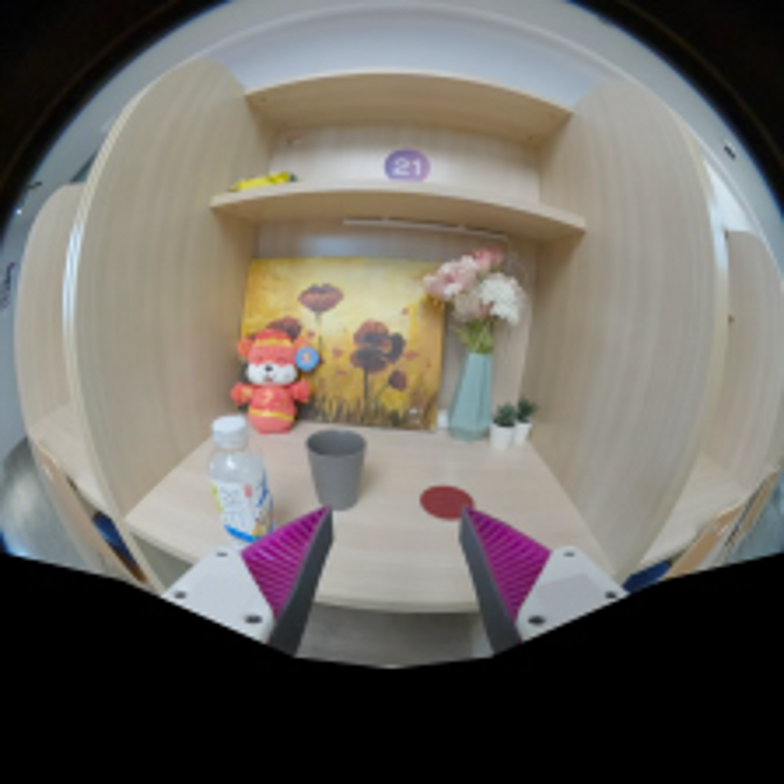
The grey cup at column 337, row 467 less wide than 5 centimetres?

No

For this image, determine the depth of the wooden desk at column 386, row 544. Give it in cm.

About 37.6 centimetres

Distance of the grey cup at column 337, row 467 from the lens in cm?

About 39.4 centimetres

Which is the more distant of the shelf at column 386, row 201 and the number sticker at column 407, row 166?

The number sticker

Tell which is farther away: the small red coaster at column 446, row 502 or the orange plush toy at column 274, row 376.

The orange plush toy

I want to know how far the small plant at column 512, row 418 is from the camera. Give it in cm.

About 64.7 centimetres

